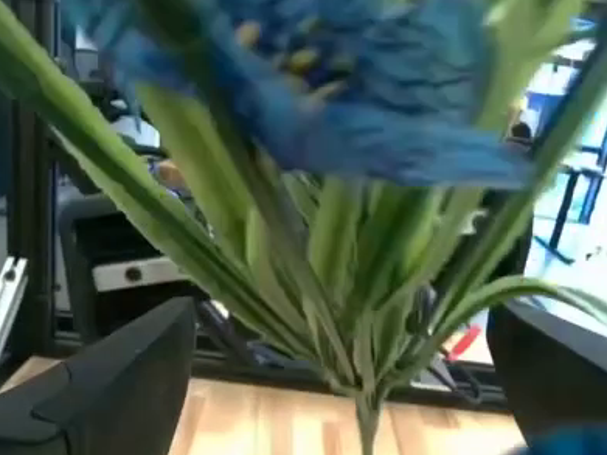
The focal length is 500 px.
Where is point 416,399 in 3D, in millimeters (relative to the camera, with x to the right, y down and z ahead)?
(121, 184, 535)

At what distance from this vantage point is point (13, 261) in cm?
49.3

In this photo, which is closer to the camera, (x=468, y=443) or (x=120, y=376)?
(x=120, y=376)

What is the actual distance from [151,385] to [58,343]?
51.1cm

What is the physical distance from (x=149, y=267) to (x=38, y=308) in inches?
14.88

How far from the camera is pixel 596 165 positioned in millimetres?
4456

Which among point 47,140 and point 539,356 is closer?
point 539,356

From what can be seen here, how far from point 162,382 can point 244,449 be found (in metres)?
0.390

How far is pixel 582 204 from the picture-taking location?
14.868 feet

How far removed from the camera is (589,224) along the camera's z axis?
4529 millimetres

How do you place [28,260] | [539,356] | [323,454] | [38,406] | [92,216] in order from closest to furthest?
1. [38,406]
2. [539,356]
3. [92,216]
4. [323,454]
5. [28,260]

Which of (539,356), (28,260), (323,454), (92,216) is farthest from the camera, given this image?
(28,260)

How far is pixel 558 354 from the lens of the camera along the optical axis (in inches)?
3.21

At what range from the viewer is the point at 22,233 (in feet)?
1.594

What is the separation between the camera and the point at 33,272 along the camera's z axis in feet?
1.633

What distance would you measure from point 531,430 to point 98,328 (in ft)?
0.535

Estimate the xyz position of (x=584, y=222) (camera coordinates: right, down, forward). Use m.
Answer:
(2.549, -0.042, 4.543)

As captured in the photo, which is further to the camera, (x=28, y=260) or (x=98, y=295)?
(x=28, y=260)

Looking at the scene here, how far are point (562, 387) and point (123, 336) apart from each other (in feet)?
0.237

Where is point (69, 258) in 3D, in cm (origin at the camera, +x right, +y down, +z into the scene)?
(-9.0, 1.2, 19.3)

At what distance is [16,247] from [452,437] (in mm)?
466

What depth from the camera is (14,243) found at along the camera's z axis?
48.9cm

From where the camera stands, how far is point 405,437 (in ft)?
1.582
